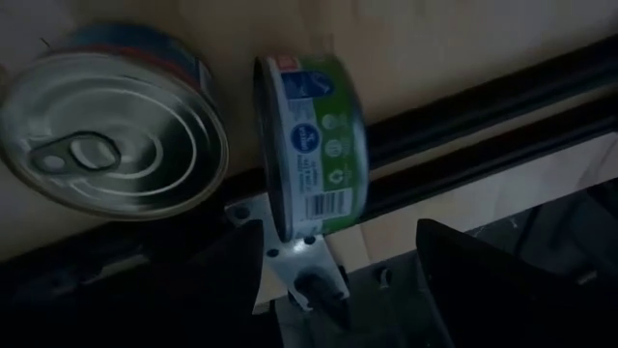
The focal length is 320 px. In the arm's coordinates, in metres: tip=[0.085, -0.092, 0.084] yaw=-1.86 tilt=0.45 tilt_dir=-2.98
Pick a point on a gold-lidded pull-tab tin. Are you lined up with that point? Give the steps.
Gold-lidded pull-tab tin: pixel (110, 135)
Where the gripper would land: (334, 204)
Error right in the picture ≈ -0.080 m
Error up in the picture ≈ 0.017 m
Picture right, in the arm's axes = (cos(yaw), sin(yaw)) = (cos(-1.86), sin(-1.86)) = (-0.285, -0.958)
Picture up, in the arm's axes = (-sin(yaw), cos(yaw)) = (0.958, -0.285)
Move = error right * picture right + error up * picture up = -0.080 * (-0.285, -0.958) + 0.017 * (0.958, -0.285) = (0.039, 0.072) m
New position = tip + move = (0.085, -0.092) + (0.039, 0.072) = (0.124, -0.020) m
Length of the move = sqrt(0.039^2 + 0.072^2) = 0.082 m
Lined up (within 0.02 m)? 0.082 >= 0.02, so no
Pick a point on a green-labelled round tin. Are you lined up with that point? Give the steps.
Green-labelled round tin: pixel (309, 145)
Where the gripper would land: (334, 204)
Error right in the picture ≈ -0.008 m
Error up in the picture ≈ 0.022 m
Picture right, in the arm's axes = (cos(yaw), sin(yaw)) = (cos(-1.86), sin(-1.86)) = (-0.285, -0.958)
Picture up, in the arm's axes = (-sin(yaw), cos(yaw)) = (0.958, -0.285)
Move = error right * picture right + error up * picture up = -0.008 * (-0.285, -0.958) + 0.022 * (0.958, -0.285) = (0.023, 0.001) m
New position = tip + move = (0.085, -0.092) + (0.023, 0.001) = (0.108, -0.091) m
Length of the move = sqrt(0.023^2 + 0.001^2) = 0.023 m
Lined up (within 0.02 m)? 0.023 >= 0.02, so no
